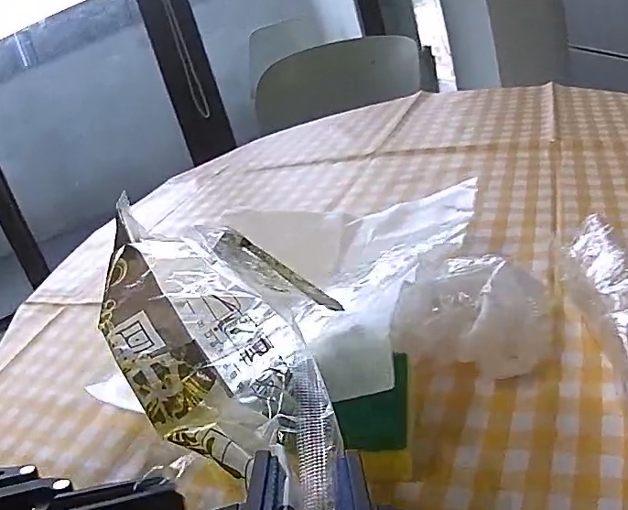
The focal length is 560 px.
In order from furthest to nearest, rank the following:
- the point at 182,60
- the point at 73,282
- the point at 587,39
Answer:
the point at 182,60 → the point at 587,39 → the point at 73,282

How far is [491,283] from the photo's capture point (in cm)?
24.9

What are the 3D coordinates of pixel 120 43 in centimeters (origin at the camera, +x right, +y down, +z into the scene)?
(-74.7, -85.2, 201.9)

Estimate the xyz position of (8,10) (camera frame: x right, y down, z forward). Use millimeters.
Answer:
(-1163, -994, 1812)

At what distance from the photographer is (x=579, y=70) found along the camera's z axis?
1.47 metres

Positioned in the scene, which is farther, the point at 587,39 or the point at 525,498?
the point at 587,39

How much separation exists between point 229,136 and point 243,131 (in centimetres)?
10.6

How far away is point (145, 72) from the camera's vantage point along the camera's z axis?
2100 mm

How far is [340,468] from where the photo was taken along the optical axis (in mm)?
107

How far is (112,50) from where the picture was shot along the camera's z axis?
79.76 inches

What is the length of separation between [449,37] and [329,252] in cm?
187.9

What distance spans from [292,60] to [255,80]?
2.478ft

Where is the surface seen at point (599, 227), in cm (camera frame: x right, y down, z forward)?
(14.8, -1.8, 26.7)

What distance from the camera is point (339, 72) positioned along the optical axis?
135.2 centimetres

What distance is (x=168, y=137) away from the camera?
2.25 m

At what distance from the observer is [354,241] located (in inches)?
14.98

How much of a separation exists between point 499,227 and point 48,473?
1.119 ft

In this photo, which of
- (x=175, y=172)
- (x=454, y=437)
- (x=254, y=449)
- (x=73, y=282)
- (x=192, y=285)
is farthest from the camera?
(x=175, y=172)

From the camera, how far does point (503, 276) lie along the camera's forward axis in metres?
0.25

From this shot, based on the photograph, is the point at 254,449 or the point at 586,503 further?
the point at 586,503

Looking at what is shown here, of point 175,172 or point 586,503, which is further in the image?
point 175,172

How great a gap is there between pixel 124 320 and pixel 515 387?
0.18 meters

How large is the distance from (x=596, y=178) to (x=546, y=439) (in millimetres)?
289
